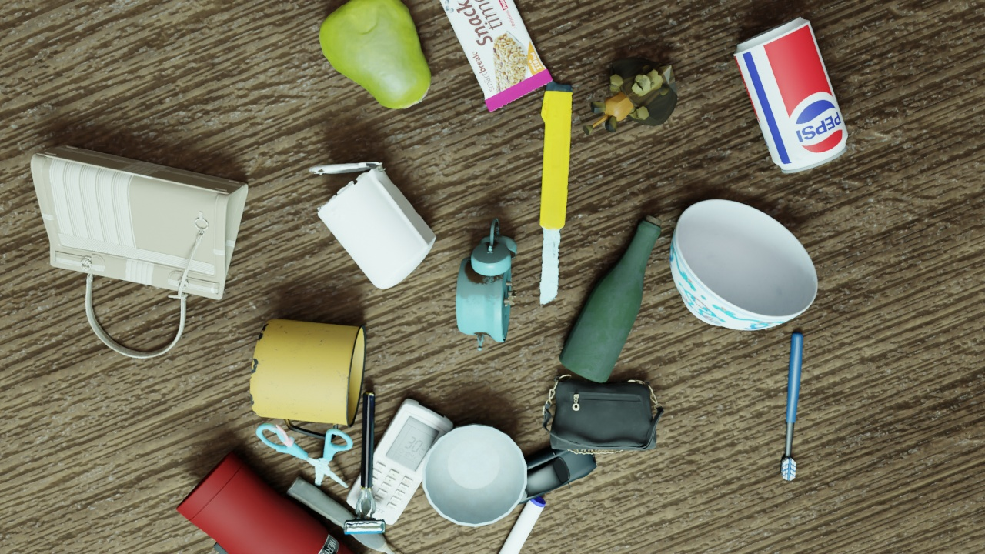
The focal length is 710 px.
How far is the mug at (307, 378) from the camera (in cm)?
69.7
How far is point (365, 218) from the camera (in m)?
0.64
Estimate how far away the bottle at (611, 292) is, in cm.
71.7
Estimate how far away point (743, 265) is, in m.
0.66
